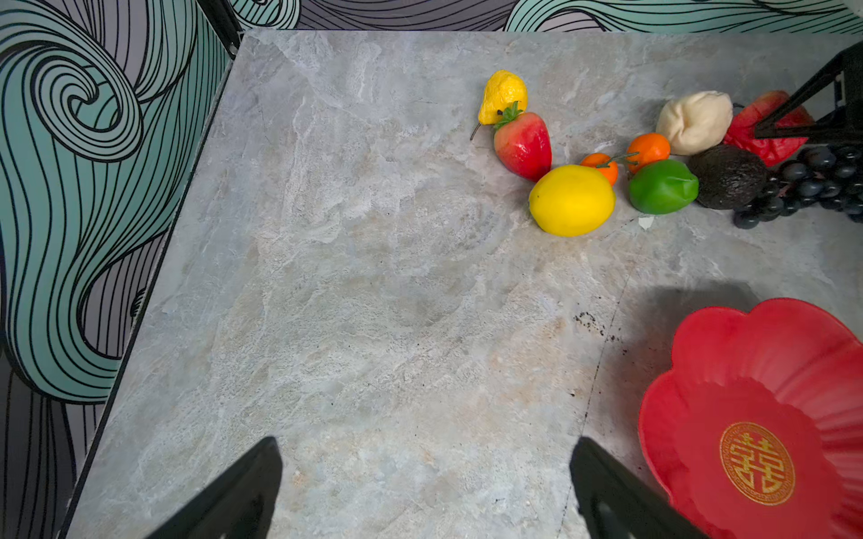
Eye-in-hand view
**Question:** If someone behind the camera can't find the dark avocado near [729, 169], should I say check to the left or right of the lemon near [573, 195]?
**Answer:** Right

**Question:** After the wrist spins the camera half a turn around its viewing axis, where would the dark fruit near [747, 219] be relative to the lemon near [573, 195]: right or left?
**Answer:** Left

